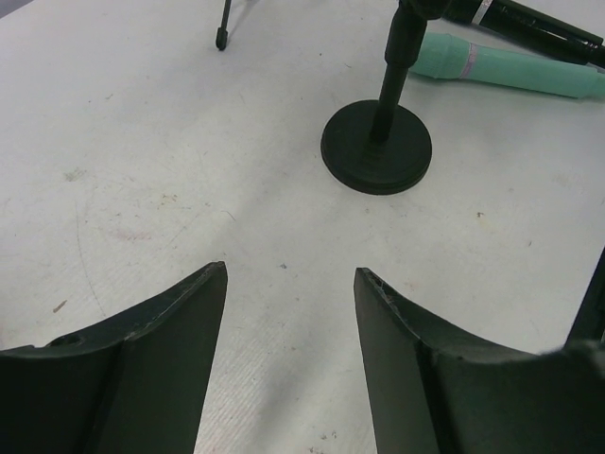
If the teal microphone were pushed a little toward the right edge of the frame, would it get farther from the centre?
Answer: yes
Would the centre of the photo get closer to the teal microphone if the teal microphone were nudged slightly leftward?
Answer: yes
